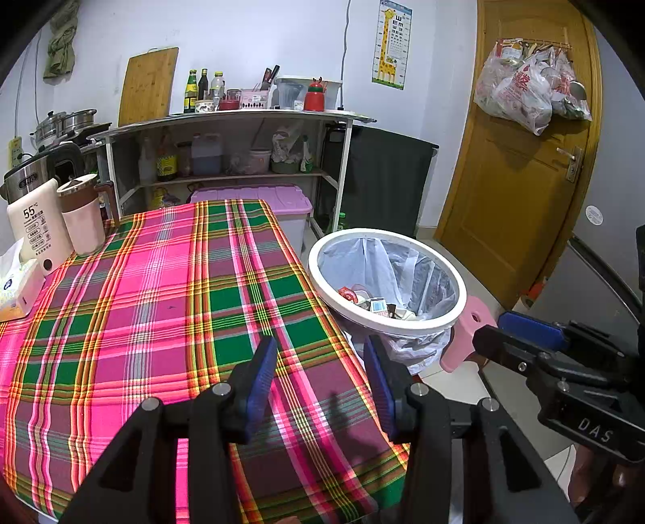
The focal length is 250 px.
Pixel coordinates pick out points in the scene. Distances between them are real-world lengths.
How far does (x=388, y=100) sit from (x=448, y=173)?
2.008 ft

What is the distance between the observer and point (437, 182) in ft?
4.634

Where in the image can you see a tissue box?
[16, 286]

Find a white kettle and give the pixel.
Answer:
[36,230]

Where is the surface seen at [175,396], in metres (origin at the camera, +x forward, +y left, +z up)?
(0.171, 0.124, -0.103)

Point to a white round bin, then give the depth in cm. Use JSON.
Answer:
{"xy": [383, 323], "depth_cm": 26.1}

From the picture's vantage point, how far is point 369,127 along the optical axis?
1154 mm

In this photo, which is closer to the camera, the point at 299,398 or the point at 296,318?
the point at 299,398

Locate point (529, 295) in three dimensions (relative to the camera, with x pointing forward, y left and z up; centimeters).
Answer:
(87.3, -101.4, -8.7)

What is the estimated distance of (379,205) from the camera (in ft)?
4.680

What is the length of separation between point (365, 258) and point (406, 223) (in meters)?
1.224

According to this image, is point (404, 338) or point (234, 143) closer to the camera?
point (404, 338)

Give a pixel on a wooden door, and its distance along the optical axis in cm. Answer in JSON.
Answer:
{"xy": [520, 181], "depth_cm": 90.3}

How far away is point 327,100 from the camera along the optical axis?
2.755 feet

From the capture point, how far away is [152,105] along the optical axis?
0.807 metres

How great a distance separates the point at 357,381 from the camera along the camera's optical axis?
0.209 m

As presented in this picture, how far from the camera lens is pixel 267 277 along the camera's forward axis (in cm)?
31.7

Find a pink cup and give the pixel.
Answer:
(83,218)

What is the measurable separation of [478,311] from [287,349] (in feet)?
2.886

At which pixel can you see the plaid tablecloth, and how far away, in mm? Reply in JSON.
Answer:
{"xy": [161, 302], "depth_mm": 254}

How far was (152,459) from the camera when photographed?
0.041 metres

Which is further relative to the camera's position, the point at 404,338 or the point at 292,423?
the point at 404,338

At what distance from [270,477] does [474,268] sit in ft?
5.163
